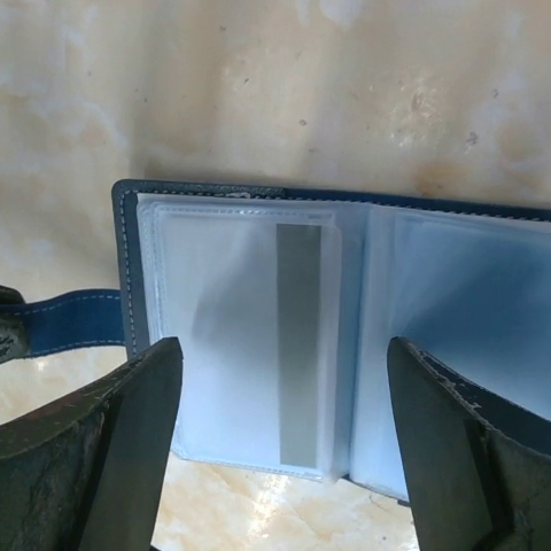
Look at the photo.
Given that the short navy strap at (72,321) won't move, must the card holder at (278,274) go left or right to reach it? left
gripper goes 3 centimetres forward, fingertips short of the short navy strap at (72,321)? Return a boolean. false
